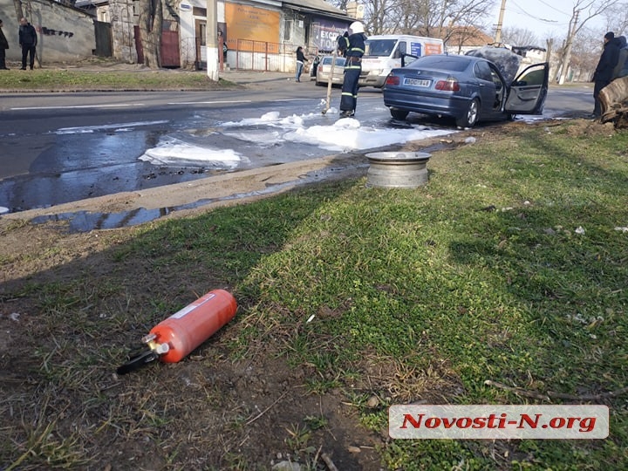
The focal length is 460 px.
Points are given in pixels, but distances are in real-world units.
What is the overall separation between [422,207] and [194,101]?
11021mm

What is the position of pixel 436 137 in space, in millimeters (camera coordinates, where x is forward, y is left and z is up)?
(9695, -2565, 2054)

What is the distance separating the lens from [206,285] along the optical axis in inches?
116

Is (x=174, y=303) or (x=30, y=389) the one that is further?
(x=174, y=303)

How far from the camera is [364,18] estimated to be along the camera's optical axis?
45.7m

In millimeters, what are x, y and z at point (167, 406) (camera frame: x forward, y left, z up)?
(1995, 633, -738)

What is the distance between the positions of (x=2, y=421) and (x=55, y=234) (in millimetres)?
2387

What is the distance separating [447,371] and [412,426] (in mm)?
379

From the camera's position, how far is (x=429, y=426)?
194cm

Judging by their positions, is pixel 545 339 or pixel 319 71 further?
pixel 319 71

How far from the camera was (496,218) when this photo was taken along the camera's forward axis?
4.10 metres

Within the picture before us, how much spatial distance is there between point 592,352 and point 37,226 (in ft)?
13.9

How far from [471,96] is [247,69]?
23.3 meters

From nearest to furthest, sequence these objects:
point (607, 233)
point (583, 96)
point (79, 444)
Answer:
1. point (79, 444)
2. point (607, 233)
3. point (583, 96)

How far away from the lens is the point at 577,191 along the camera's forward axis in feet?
16.6

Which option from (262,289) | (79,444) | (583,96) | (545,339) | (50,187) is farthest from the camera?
(583,96)

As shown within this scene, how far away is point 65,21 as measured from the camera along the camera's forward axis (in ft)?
82.9

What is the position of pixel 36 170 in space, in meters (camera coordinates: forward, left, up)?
(5.97, 3.58, 0.84)

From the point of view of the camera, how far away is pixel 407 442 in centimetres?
186

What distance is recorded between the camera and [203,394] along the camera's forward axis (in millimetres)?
2072

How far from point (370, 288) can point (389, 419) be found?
3.33 ft

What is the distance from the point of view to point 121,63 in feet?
88.6

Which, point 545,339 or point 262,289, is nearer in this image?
point 545,339
